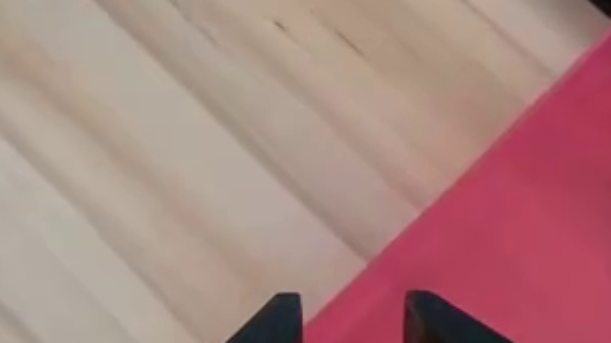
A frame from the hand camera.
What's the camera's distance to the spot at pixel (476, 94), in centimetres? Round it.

24 centimetres

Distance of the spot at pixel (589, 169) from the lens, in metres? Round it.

0.23 metres

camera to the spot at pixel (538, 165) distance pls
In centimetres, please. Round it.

23 centimetres

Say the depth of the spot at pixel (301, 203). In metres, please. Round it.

0.22 metres

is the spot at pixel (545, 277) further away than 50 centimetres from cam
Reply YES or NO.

NO

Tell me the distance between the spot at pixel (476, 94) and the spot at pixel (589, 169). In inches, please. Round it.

2 inches

